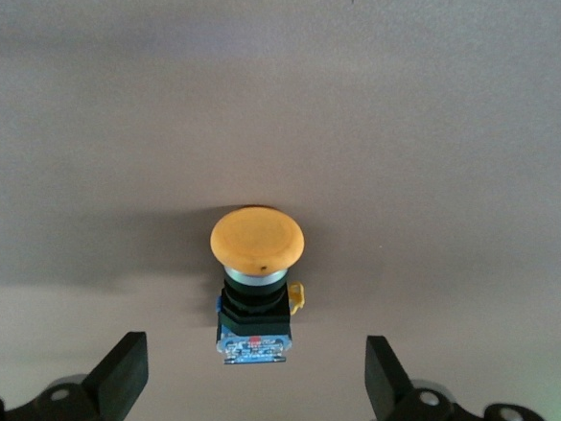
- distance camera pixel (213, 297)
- about 19.6 centimeters
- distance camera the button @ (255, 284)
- about 15.3 centimeters
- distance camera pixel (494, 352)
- about 24.5 centimeters
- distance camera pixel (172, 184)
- about 15.6 centimeters
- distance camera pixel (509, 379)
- about 26.5 centimeters
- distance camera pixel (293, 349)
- about 22.5 centimeters
